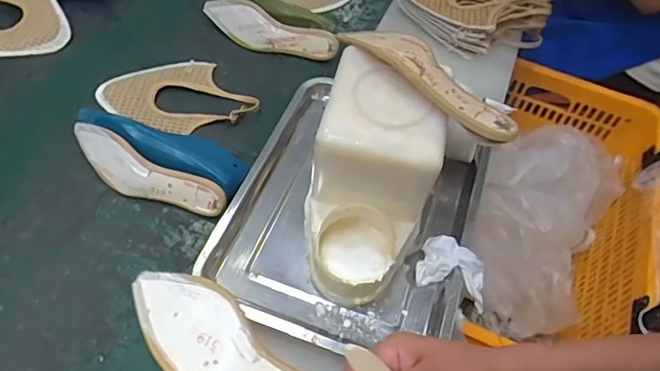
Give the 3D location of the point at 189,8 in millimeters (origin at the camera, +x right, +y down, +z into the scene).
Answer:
(-275, -345, 967)

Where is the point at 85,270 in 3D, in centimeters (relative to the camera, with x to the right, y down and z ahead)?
(-31.0, 10.8, 62.6)

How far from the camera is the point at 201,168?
2.201ft

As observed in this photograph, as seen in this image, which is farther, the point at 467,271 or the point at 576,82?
the point at 576,82

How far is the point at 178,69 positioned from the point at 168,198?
0.895 feet

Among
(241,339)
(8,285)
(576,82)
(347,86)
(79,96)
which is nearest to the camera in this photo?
(241,339)

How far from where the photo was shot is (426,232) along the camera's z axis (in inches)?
24.63

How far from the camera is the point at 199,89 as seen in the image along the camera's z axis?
2.720 feet

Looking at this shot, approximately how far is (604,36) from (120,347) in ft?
3.205

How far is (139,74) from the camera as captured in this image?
32.75 inches

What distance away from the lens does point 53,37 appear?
868mm

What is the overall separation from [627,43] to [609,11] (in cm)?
6.9

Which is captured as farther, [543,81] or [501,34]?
[543,81]

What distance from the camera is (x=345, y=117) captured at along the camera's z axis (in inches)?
19.78

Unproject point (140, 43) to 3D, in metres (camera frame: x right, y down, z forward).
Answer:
(-0.337, -0.253, 0.880)

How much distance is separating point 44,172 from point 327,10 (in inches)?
23.49

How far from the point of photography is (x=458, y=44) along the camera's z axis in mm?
854

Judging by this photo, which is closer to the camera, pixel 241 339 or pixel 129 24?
pixel 241 339

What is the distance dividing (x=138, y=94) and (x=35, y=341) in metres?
0.402

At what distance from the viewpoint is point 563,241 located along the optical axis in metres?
1.038

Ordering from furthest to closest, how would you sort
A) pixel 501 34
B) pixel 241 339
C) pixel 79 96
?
1. pixel 501 34
2. pixel 79 96
3. pixel 241 339

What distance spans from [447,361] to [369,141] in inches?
8.57

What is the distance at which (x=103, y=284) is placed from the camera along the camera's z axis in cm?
61.7
